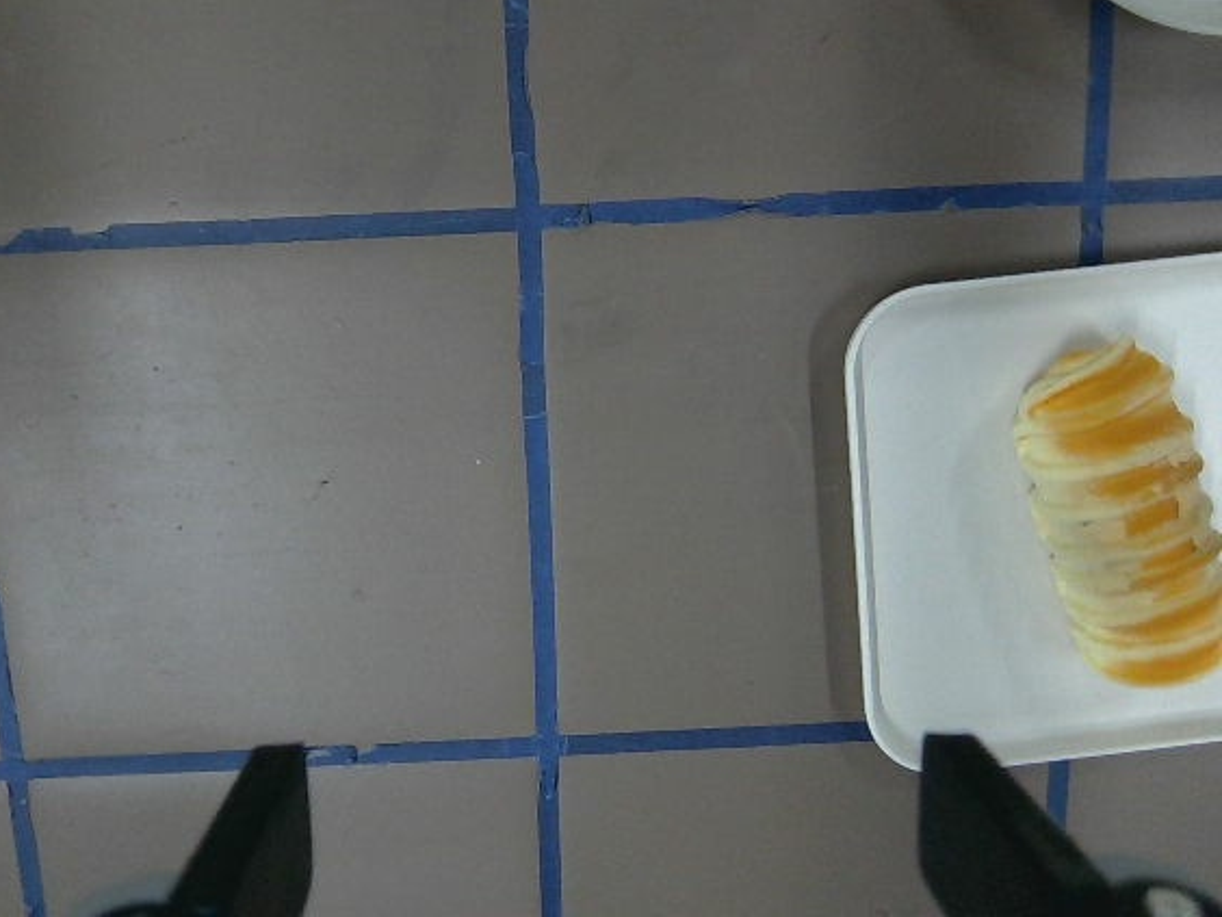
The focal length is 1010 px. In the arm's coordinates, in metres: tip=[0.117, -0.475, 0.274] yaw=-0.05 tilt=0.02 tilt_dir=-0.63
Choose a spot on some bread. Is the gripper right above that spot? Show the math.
Bread: at (1103, 438)
Where the gripper would land: (555, 460)
Error right in the picture ≈ 0.216 m
Error up in the picture ≈ 0.010 m
Picture right, in the arm's axes = (cos(yaw), sin(yaw)) = (cos(-0.05), sin(-0.05)) = (0.999, -0.050)
Picture up, in the arm's axes = (-sin(yaw), cos(yaw)) = (0.050, 0.999)
Move = error right · picture right + error up · picture up = 0.216 · (0.999, -0.050) + 0.010 · (0.050, 0.999) = (0.216, -0.001) m
Goal = tip + move = (0.117, -0.475) + (0.216, -0.001) = (0.333, -0.476) m
Distance to move = √(0.216² + (-0.001)²) = 0.216 m
Lined up (within 0.02 m)? 0.216 ≥ 0.02, so no
